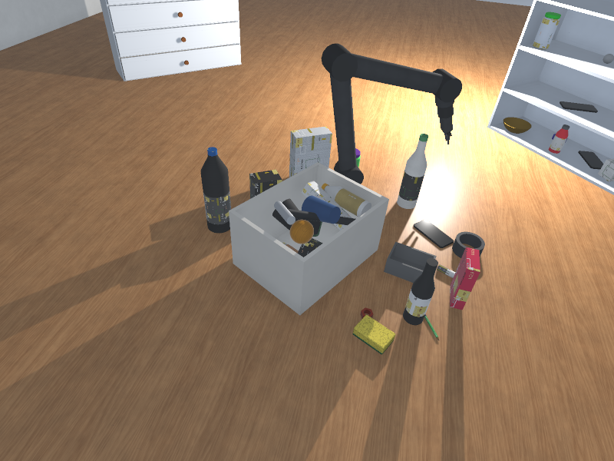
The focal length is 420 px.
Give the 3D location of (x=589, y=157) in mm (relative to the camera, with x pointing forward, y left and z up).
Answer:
(2018, -1367, 355)

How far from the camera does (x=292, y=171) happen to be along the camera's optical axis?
1.723 meters

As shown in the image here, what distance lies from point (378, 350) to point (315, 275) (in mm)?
268

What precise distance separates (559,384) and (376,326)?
49.7 centimetres

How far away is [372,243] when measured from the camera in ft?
4.573

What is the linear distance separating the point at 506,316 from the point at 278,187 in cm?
80.6

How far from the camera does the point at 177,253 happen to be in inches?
54.62

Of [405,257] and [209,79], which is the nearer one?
[405,257]

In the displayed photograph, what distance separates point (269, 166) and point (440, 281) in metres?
0.885

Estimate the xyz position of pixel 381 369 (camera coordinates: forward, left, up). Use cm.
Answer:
(110.3, -19.6, -36.9)

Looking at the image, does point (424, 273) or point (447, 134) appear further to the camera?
point (447, 134)

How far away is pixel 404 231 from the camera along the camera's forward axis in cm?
154.3

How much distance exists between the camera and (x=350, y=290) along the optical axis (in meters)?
1.310

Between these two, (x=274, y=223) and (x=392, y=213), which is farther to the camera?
(x=392, y=213)

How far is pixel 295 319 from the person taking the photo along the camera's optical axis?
1212mm

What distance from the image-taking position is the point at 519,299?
1321 millimetres

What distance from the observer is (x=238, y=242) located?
127.5cm
